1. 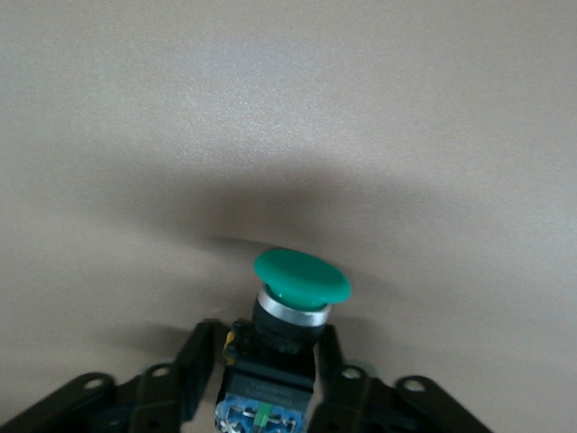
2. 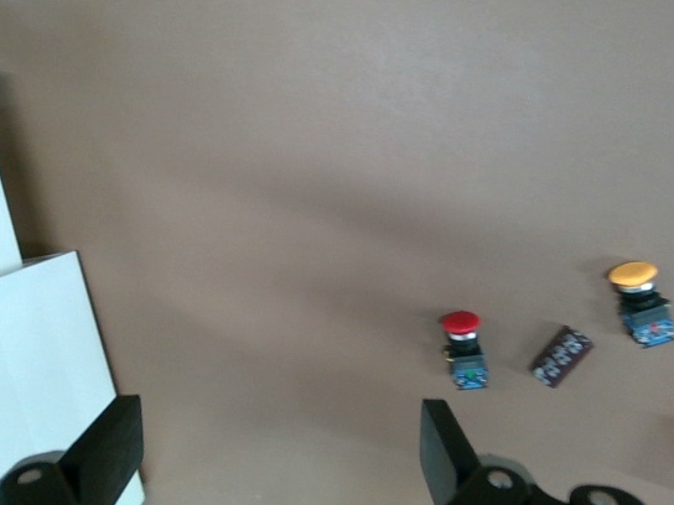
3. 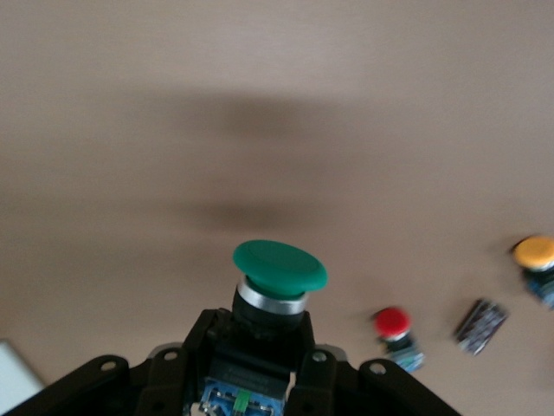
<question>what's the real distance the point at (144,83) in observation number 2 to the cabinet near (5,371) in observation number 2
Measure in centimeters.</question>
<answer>approx. 32.9cm</answer>
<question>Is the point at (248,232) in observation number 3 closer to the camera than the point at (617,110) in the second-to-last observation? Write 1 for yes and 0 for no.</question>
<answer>1</answer>
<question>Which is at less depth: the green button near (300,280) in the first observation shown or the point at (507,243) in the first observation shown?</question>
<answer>the green button near (300,280) in the first observation shown</answer>
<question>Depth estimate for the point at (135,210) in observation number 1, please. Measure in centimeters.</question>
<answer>approx. 14.7cm</answer>
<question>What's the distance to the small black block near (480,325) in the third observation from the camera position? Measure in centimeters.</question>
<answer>approx. 38.2cm</answer>
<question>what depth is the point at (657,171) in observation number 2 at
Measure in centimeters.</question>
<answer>approx. 46.6cm</answer>
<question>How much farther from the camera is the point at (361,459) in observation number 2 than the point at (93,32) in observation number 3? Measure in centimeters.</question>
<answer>30.9cm</answer>
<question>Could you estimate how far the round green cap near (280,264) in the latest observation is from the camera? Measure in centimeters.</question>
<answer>approx. 13.2cm</answer>
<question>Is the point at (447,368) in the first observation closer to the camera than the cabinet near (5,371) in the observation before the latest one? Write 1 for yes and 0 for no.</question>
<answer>1</answer>
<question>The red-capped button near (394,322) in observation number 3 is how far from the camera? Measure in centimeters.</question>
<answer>approx. 38.0cm</answer>
